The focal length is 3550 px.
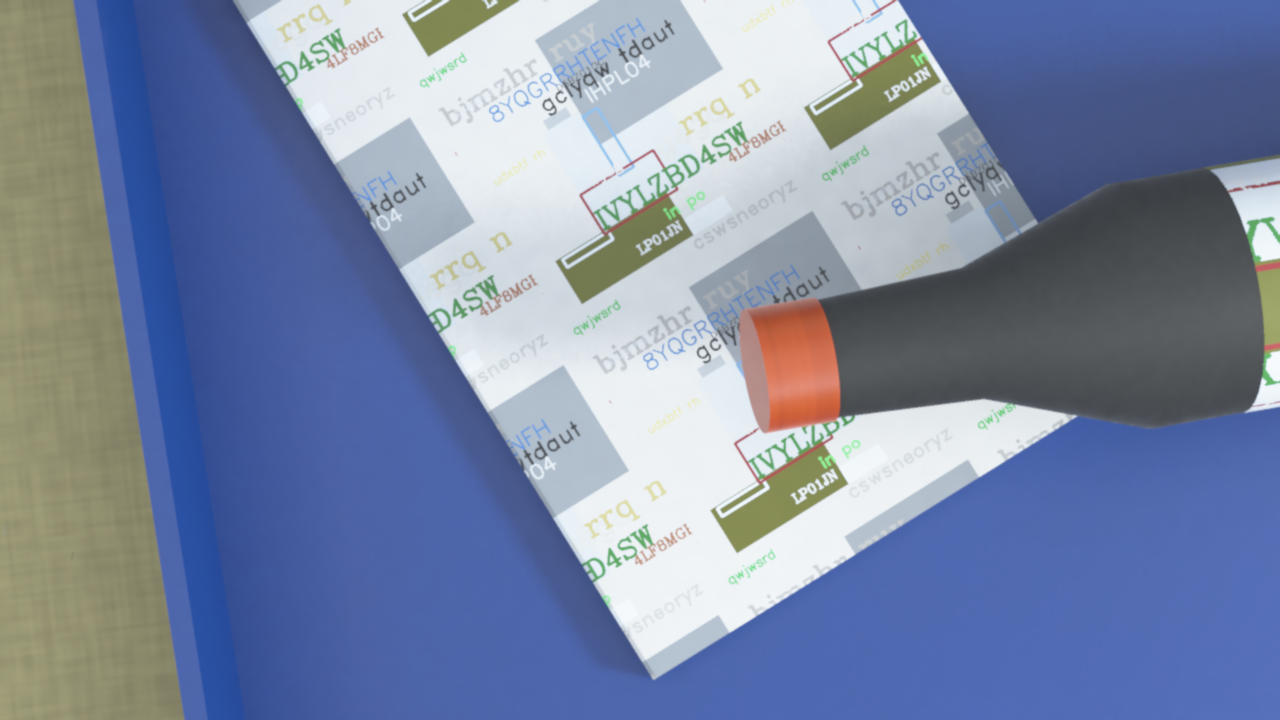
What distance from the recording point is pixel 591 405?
2.924 feet

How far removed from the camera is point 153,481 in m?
0.831

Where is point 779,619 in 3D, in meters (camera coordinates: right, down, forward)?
(0.035, 0.066, 0.900)

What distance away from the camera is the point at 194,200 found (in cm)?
90.7

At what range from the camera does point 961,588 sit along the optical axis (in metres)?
0.901

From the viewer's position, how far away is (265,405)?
90.4cm

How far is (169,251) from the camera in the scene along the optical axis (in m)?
0.900

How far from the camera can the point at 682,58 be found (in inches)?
35.28

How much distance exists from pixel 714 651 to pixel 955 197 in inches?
5.11

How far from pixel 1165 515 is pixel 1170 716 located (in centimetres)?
5.1

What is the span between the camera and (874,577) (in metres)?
0.901

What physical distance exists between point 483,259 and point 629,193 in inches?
1.59

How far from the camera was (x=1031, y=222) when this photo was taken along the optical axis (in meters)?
0.893

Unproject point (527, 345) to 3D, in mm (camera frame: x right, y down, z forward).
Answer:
(-28, -4, 892)

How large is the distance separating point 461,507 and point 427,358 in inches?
1.53

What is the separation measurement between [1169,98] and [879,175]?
79 mm

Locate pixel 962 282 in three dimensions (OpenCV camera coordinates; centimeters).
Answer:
(7.6, -1.8, 84.0)

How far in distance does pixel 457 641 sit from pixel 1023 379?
0.164m
